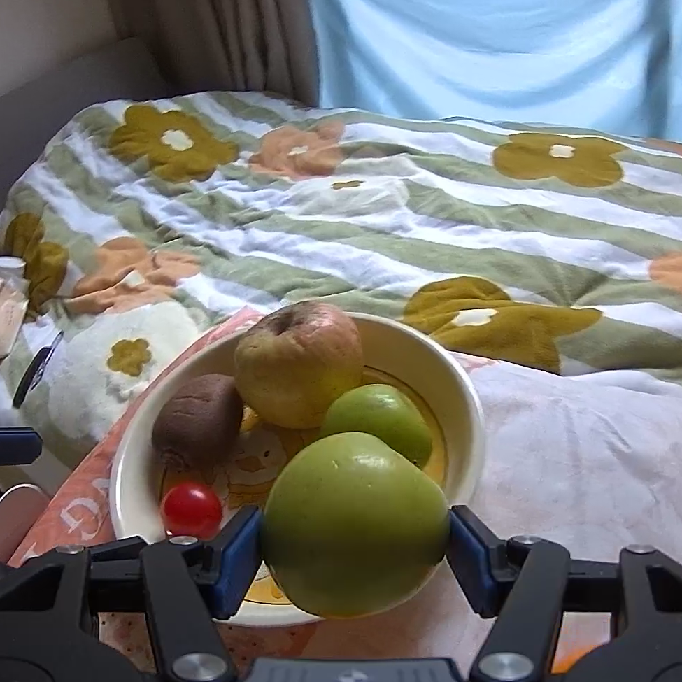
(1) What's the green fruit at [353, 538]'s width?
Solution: 1.8 inches
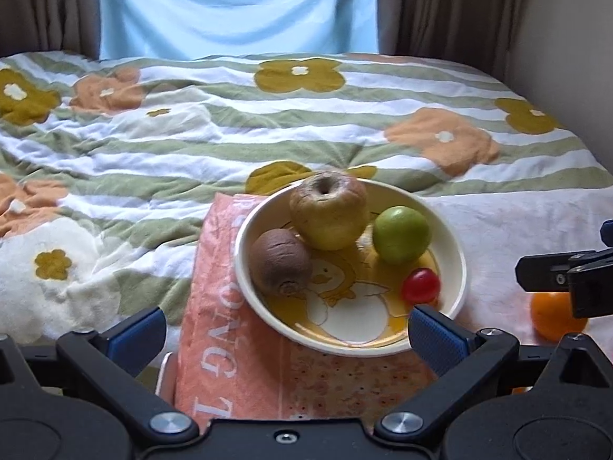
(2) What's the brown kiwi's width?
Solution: 1.9 inches
